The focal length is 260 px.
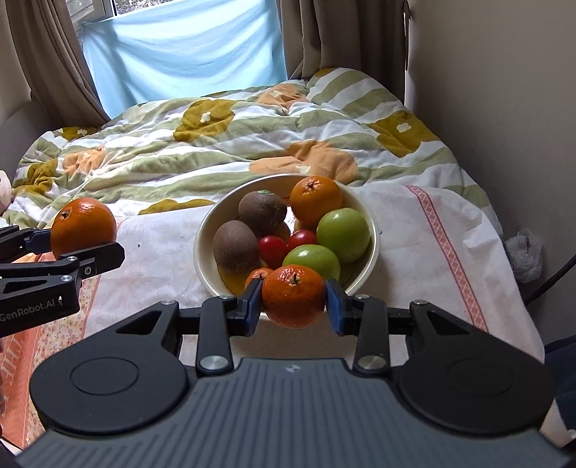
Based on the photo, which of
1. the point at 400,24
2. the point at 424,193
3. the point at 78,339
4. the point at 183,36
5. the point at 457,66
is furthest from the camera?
the point at 183,36

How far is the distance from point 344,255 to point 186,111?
95.2cm

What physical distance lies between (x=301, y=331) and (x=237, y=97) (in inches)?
42.35

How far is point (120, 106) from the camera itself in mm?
1274

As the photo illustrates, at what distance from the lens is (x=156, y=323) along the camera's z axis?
7.2cm

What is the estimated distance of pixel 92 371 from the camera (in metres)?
0.040

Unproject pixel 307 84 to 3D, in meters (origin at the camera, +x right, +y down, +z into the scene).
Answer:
(0.074, -0.621, 1.112)

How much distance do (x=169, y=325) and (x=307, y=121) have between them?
801 millimetres

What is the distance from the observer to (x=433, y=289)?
0.247 metres

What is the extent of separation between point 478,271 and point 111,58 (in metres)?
1.779

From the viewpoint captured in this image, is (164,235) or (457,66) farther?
(457,66)

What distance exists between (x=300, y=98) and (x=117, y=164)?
30.18 inches

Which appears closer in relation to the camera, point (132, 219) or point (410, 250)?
point (410, 250)

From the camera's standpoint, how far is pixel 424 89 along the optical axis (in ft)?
3.261

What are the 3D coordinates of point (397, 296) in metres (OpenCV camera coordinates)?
(0.107, 0.076, 0.248)

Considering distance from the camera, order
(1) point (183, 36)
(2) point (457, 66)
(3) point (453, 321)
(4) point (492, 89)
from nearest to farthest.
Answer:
(3) point (453, 321) < (4) point (492, 89) < (2) point (457, 66) < (1) point (183, 36)

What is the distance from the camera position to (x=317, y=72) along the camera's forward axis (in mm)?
1065

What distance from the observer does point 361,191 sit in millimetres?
360

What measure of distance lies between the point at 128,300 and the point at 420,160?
0.697 m

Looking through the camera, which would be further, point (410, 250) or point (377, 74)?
point (377, 74)

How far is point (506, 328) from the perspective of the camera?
0.187m

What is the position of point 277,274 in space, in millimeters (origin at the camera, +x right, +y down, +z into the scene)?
(-7, 26, 131)

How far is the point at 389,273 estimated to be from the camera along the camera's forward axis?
0.879 ft
